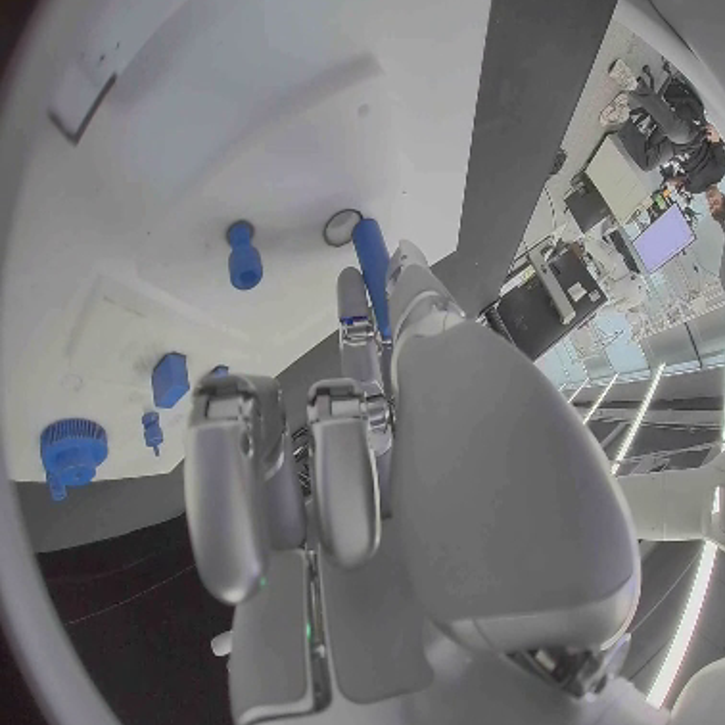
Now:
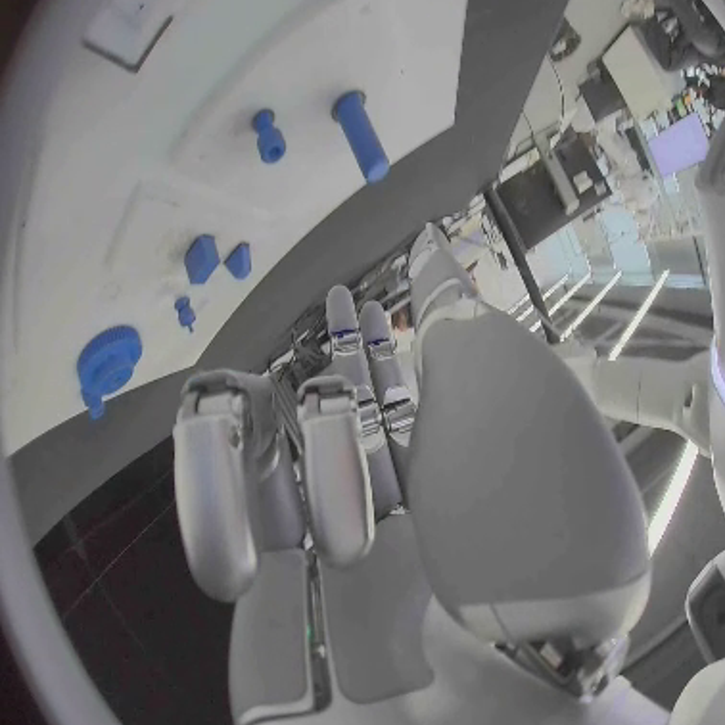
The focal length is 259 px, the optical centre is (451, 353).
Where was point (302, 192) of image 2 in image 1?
[289, 320]
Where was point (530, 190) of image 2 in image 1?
[527, 306]
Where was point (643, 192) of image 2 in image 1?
[633, 291]
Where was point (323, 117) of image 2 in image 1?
[311, 242]
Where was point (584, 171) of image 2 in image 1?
[577, 282]
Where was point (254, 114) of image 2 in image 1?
[229, 224]
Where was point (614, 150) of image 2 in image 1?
[602, 255]
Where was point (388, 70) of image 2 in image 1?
[388, 187]
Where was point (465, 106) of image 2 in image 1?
[469, 230]
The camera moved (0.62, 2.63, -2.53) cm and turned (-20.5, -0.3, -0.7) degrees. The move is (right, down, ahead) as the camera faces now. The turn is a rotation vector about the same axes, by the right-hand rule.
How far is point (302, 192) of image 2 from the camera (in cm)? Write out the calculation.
Match in image 1: (289, 320)
Lens distortion: too large to triangulate
Depth by eye ≈ 16.4 cm
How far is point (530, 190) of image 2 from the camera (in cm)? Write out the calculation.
Match in image 1: (527, 306)
Lens distortion: too large to triangulate
Depth by eye ≈ 122.3 cm
